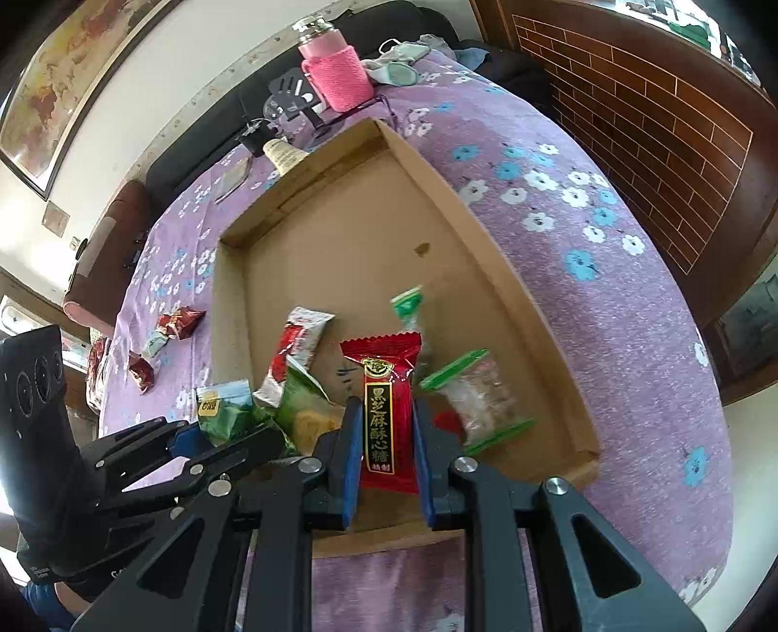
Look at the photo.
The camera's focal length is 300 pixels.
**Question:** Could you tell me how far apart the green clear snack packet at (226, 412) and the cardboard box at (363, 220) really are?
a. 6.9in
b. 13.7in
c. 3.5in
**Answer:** a

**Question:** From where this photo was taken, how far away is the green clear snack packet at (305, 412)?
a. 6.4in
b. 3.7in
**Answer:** a

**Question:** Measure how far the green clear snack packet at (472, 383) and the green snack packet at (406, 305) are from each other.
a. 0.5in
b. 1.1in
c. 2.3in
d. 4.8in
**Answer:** c

